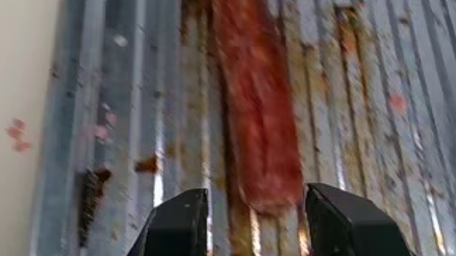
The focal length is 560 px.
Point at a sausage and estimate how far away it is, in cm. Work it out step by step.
Pixel: (248, 47)
Opposite edges: (223, 73), (286, 64)
Apparent size = √((286 - 223)² + (73 - 64)²) = 64 px
Actual size ≈ 1.8 cm
Distance = focal length · actual size / apparent size = 560 · 1.8 / 64 = 15.8 cm
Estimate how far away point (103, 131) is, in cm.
15.5
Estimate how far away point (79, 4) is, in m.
0.169
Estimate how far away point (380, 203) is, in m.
0.158
